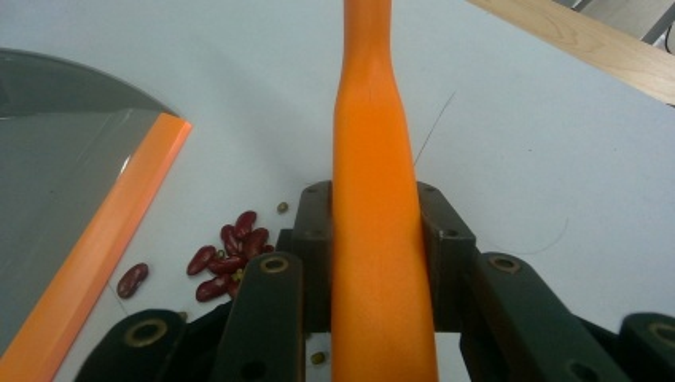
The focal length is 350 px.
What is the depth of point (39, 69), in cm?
17.5
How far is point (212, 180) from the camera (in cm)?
17.3
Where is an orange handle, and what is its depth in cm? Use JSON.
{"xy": [381, 320], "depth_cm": 7.2}
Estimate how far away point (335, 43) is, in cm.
23.4
